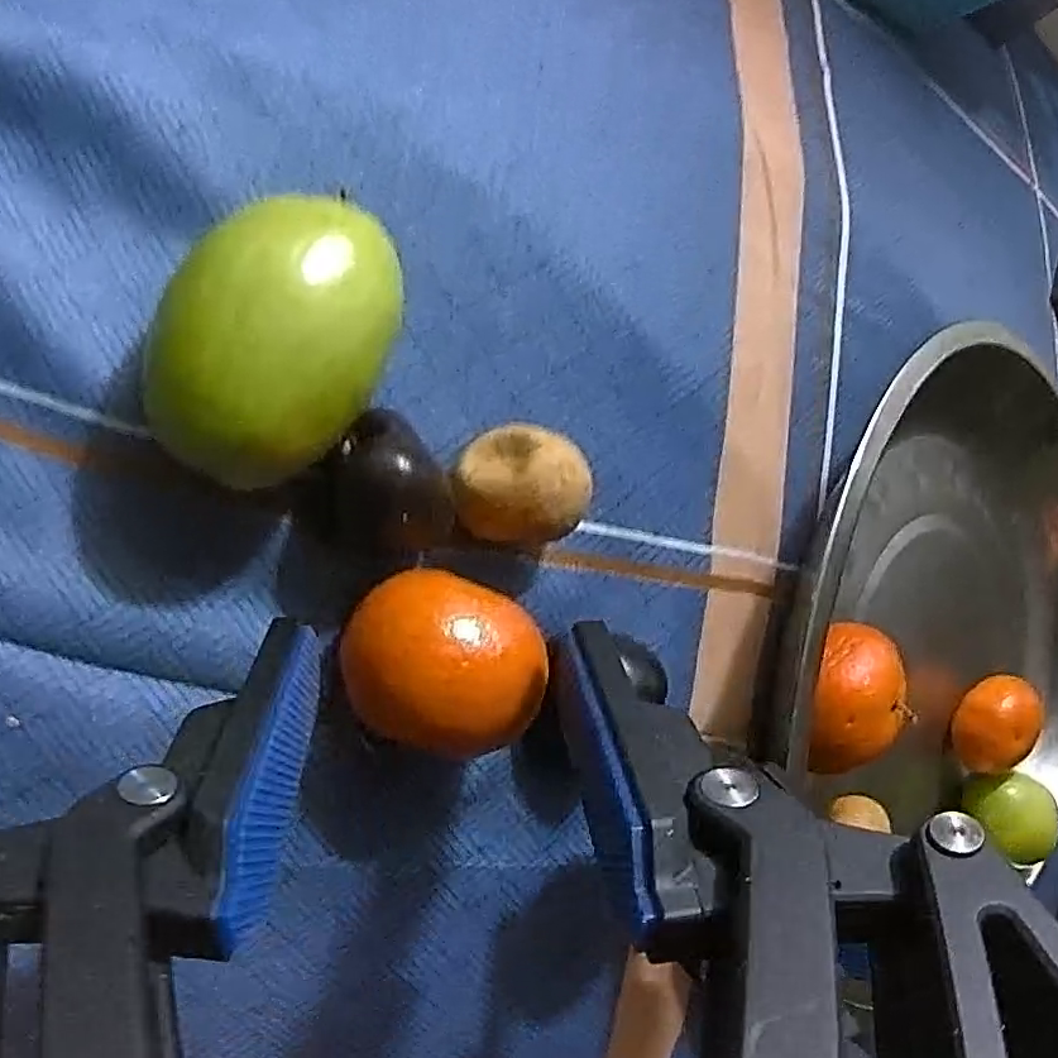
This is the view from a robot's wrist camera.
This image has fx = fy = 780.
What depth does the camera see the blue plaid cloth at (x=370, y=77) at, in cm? Maybe 15.8 centimetres.
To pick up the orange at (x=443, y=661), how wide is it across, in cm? Roughly 3.7 centimetres.
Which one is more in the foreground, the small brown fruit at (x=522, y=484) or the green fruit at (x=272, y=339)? It's the green fruit.
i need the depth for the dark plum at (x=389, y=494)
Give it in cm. Close to 13.1 centimetres.
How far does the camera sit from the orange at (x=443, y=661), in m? I'd say 0.124 metres.
